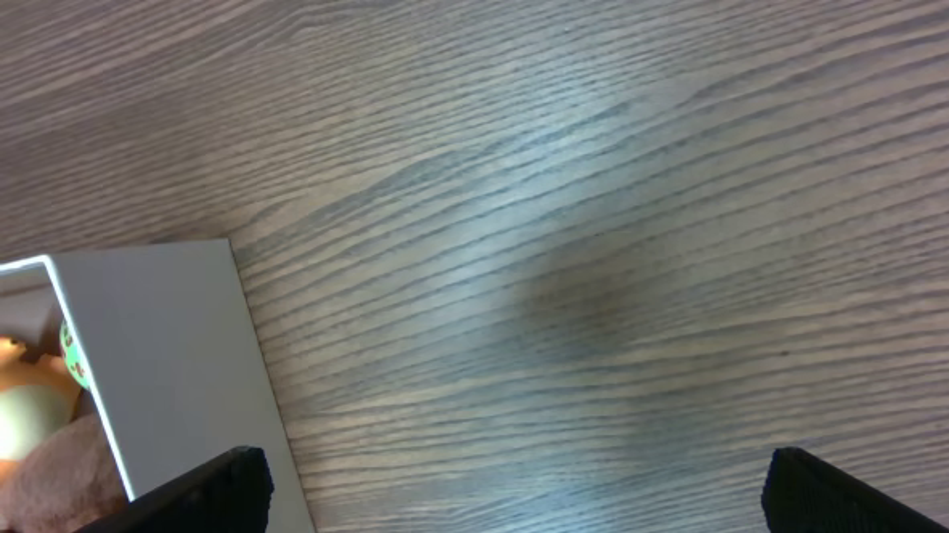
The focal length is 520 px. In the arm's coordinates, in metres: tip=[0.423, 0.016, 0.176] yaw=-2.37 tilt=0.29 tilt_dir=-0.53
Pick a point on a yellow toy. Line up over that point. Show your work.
Yellow toy: at (40, 390)
Spot straight below the gripper: (539, 302)
Gap right in the image ~ -0.254 m
Gap up in the image ~ -0.045 m
Image right, in the arm's axes = (cos(yaw), sin(yaw)) = (cos(-2.37), sin(-2.37)) = (-0.717, -0.697)
Image up, in the arm's axes = (-sin(yaw), cos(yaw)) = (0.697, -0.717)
Move = gap right * image right + gap up * image up = -0.254 * (-0.717, -0.697) + (-0.045) * (0.697, -0.717) = (0.151, 0.209) m
New position = tip + move = (0.423, 0.016) + (0.151, 0.209) = (0.574, 0.225) m
Length of the move = sqrt(0.151**2 + 0.209**2) = 0.258 m
Lined up before the move (within 0.02 m)? 0.258 >= 0.02, so no
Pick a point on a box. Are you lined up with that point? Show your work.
Box: at (151, 302)
Spot straight below the gripper: (539, 302)
Gap right in the image ~ -0.167 m
Gap up in the image ~ 0.008 m
Image right, in the arm's axes = (cos(yaw), sin(yaw)) = (cos(-2.37), sin(-2.37)) = (-0.717, -0.697)
Image up, in the arm's axes = (-sin(yaw), cos(yaw)) = (0.697, -0.717)
Move = gap right * image right + gap up * image up = -0.167 * (-0.717, -0.697) + 0.008 * (0.697, -0.717) = (0.125, 0.111) m
New position = tip + move = (0.423, 0.016) + (0.125, 0.111) = (0.548, 0.127) m
Length of the move = sqrt(0.125**2 + 0.111**2) = 0.167 m
Lined up (within 0.02 m)? 0.167 >= 0.02, so no
